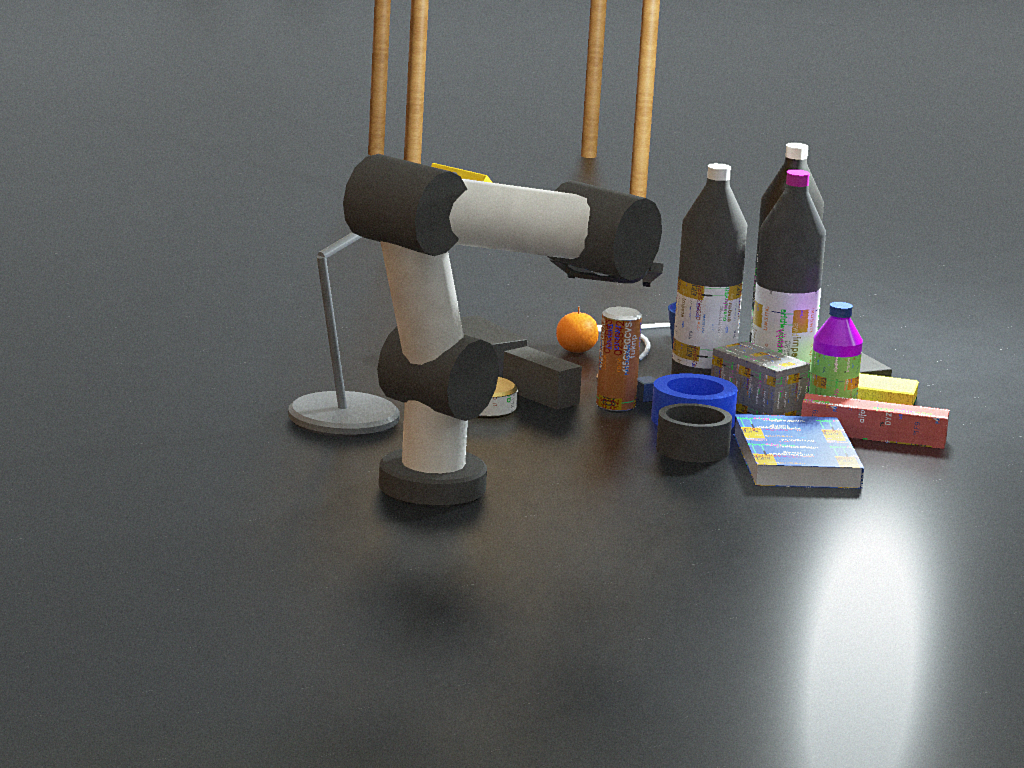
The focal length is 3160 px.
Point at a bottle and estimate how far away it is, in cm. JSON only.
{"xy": [836, 355], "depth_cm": 419.2}
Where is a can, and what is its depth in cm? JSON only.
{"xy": [619, 359], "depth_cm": 418.4}
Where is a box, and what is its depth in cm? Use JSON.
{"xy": [882, 420], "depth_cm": 414.7}
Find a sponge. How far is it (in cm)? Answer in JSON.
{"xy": [887, 389], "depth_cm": 428.6}
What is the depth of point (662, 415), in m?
4.056
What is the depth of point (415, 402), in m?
3.817
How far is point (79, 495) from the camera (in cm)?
379.1
